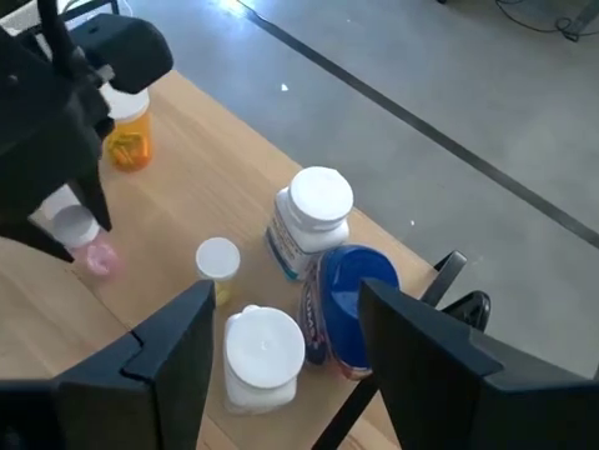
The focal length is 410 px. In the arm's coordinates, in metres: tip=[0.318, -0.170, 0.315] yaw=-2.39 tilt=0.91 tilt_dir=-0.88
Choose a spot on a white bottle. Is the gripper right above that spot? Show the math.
White bottle: at (263, 356)
Spot straight below the gripper: (261, 369)
Gap right in the picture ~ 0.002 m
Gap up in the picture ~ 0.006 m
Picture right, in the arm's axes = (cos(yaw), sin(yaw)) = (cos(-2.39), sin(-2.39)) = (-0.731, -0.683)
Picture up, in the arm's axes = (-sin(yaw), cos(yaw)) = (0.683, -0.731)
Move = gap right * picture right + gap up * picture up = 0.002 * (-0.731, -0.683) + 0.006 * (0.683, -0.731) = (0.003, -0.006) m
Target = tip + move = (0.318, -0.170) + (0.003, -0.006) = (0.321, -0.176) m
Distance to move = sqrt(0.003**2 + (-0.006)**2) = 0.007 m
Lined up (within 0.02 m)? 0.007 < 0.02, so yes
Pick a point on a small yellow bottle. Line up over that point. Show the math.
Small yellow bottle: at (217, 265)
Spot straight below the gripper: (261, 369)
Gap right in the picture ~ -0.023 m
Gap up in the picture ~ 0.064 m
Picture right, in the arm's axes = (cos(yaw), sin(yaw)) = (cos(-2.39), sin(-2.39)) = (-0.731, -0.683)
Picture up, in the arm's axes = (-sin(yaw), cos(yaw)) = (0.683, -0.731)
Move = gap right * picture right + gap up * picture up = -0.023 * (-0.731, -0.683) + 0.064 * (0.683, -0.731) = (0.061, -0.031) m
Target = tip + move = (0.318, -0.170) + (0.061, -0.031) = (0.379, -0.201) m
Distance to move = sqrt(0.061**2 + (-0.031)**2) = 0.068 m
Lined up already (within 0.02 m)? 0.068 >= 0.02, so no
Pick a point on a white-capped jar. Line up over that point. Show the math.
White-capped jar: at (312, 219)
Spot straight below the gripper: (261, 369)
Gap right in the picture ~ 0.031 m
Gap up in the picture ~ 0.086 m
Picture right, in the arm's axes = (cos(yaw), sin(yaw)) = (cos(-2.39), sin(-2.39)) = (-0.731, -0.683)
Picture up, in the arm's axes = (-sin(yaw), cos(yaw)) = (0.683, -0.731)
Move = gap right * picture right + gap up * picture up = 0.031 * (-0.731, -0.683) + 0.086 * (0.683, -0.731) = (0.036, -0.084) m
Target = tip + move = (0.318, -0.170) + (0.036, -0.084) = (0.354, -0.254) m
Distance to move = sqrt(0.036**2 + (-0.084)**2) = 0.091 m
Lined up already (within 0.02 m)? 0.091 >= 0.02, so no
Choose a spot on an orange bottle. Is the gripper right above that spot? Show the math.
Orange bottle: at (129, 140)
Spot straight below the gripper: (261, 369)
Gap right in the picture ~ -0.096 m
Gap up in the picture ~ 0.175 m
Picture right, in the arm's axes = (cos(yaw), sin(yaw)) = (cos(-2.39), sin(-2.39)) = (-0.731, -0.683)
Picture up, in the arm's axes = (-sin(yaw), cos(yaw)) = (0.683, -0.731)
Move = gap right * picture right + gap up * picture up = -0.096 * (-0.731, -0.683) + 0.175 * (0.683, -0.731) = (0.190, -0.062) m
Target = tip + move = (0.318, -0.170) + (0.190, -0.062) = (0.508, -0.232) m
Distance to move = sqrt(0.190**2 + (-0.062)**2) = 0.200 m
Lined up (within 0.02 m)? 0.200 >= 0.02, so no
